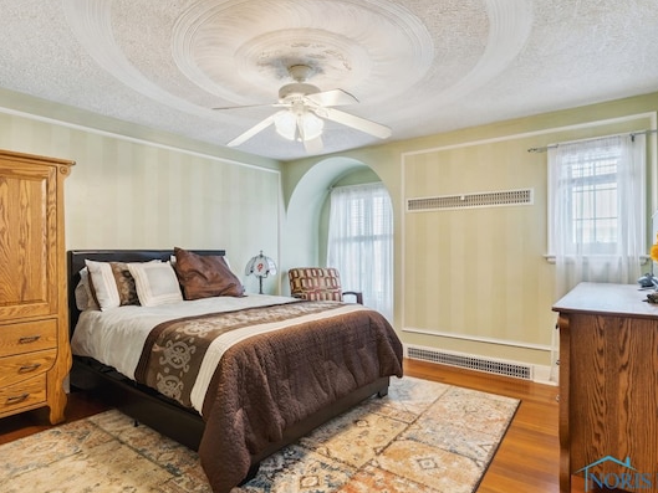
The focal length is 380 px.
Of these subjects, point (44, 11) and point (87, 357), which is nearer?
point (44, 11)

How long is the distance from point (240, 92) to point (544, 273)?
301 centimetres

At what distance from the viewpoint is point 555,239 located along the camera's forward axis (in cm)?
332

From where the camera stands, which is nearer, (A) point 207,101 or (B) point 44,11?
(B) point 44,11

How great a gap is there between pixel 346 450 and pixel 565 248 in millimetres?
2489

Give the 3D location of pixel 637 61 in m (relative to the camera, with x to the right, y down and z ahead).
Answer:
(1.97, -1.18, 2.48)

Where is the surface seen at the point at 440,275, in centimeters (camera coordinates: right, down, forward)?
(117, 30, 398)

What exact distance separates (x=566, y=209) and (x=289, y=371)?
107 inches

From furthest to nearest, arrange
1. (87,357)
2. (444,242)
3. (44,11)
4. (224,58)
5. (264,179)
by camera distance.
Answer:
(264,179) → (444,242) → (87,357) → (224,58) → (44,11)

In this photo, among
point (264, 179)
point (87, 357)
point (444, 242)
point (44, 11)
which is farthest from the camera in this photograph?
point (264, 179)

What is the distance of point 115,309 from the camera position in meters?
2.78

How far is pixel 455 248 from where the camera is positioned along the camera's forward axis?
3.89 metres

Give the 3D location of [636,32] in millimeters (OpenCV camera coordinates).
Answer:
(1698, -1183, 2149)

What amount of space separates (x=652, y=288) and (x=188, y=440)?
2.93 meters

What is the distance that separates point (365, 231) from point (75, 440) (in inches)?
153

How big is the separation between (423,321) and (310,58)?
2.86 m

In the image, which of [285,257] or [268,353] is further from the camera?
[285,257]

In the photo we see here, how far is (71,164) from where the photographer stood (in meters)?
2.60

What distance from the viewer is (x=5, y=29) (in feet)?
6.58

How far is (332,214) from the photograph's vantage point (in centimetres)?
551

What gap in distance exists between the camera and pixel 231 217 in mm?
4445

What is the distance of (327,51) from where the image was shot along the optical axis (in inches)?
89.2

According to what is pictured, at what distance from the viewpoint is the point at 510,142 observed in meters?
3.58
